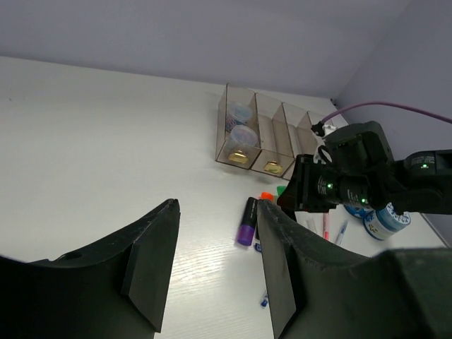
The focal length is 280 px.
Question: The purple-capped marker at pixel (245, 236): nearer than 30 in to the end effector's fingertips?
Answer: yes

